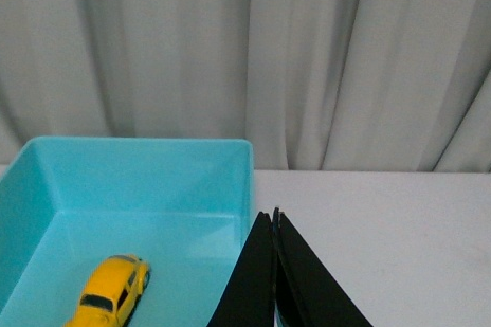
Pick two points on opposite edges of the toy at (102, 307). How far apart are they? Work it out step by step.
Real size ≈ 4.1 cm
Edge pixels: (80, 297), (127, 318)
Apparent size = √((127 − 80)² + (318 − 297)²) = 51 px
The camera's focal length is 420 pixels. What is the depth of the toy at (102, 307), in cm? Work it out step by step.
Depth = focal length × real size / apparent size = 420 × 4.1 / 51 = 33.8 cm
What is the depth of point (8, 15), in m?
0.441
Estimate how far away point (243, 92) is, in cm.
48.3
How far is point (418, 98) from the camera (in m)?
0.473
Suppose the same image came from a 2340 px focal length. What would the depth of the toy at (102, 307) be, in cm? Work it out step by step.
Depth = focal length × real size / apparent size = 2340 × 4.1 / 51 = 188.1 cm
